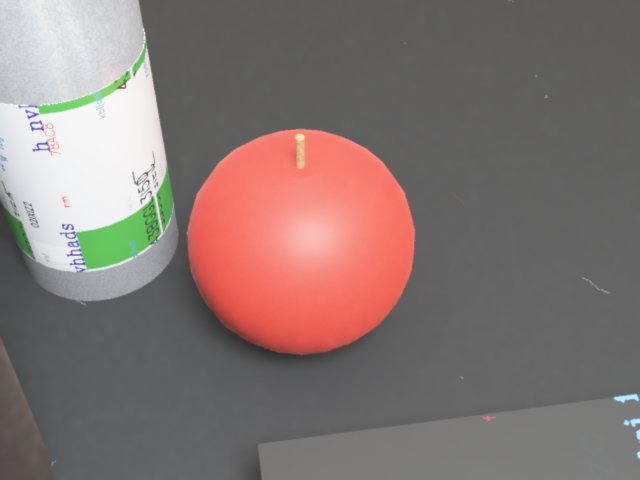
<question>I'd like to know how much farther the surface at (179, 197) is than the surface at (115, 221) from where the camera is.
A. 11.0 cm B. 5.4 cm C. 7.7 cm</question>
<answer>B</answer>
<question>the surface at (630, 411) further than 30 cm from cam
A. No B. Yes</question>
<answer>A</answer>
<question>From where this photo was taken, how far away is the surface at (573, 440)?
A. 10.2 cm B. 21.9 cm C. 4.8 cm</question>
<answer>B</answer>
<question>The surface at (8, 45): more than 10 cm from the lens or not?
A. Yes B. No</question>
<answer>A</answer>
<question>What's the z-distance of the surface at (455, 432) from the camera?
A. 14.7 cm B. 32.9 cm C. 22.0 cm</question>
<answer>C</answer>
